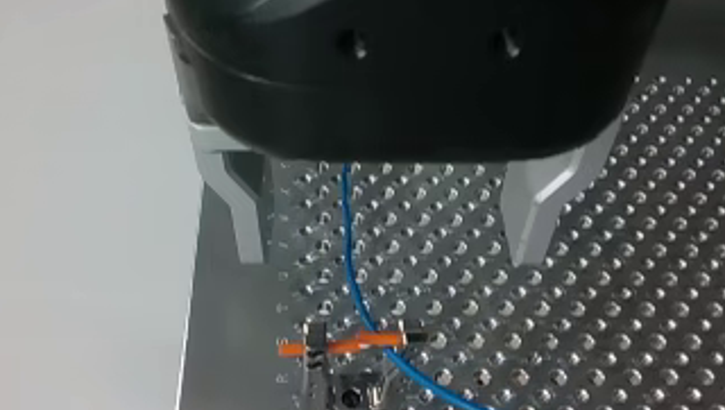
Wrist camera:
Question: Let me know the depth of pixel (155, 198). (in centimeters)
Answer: Its depth is about 43.9 centimeters.

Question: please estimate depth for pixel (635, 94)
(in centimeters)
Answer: Roughly 50.1 centimeters from the viewpoint.

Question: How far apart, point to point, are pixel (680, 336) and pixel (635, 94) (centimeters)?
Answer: They're about 19.3 centimeters apart.

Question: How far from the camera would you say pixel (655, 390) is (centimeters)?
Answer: Roughly 36.4 centimeters.

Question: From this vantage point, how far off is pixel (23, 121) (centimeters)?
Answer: 47.2 centimeters, roughly.

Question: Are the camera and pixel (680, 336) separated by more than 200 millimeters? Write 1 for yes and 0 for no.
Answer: 1

